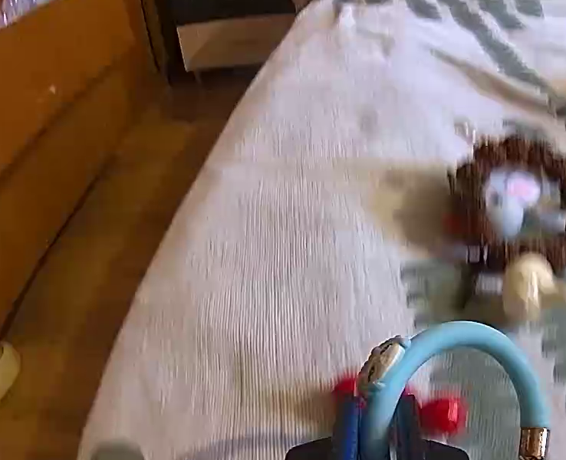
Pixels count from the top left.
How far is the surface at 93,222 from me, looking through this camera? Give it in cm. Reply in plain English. Roughly 109.2 cm.
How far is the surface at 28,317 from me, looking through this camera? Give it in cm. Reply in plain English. Roughly 89.1 cm.
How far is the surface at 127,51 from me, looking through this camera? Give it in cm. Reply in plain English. Roughly 108.5 cm.
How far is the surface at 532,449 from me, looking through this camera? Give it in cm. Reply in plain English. Roughly 10.8 cm.
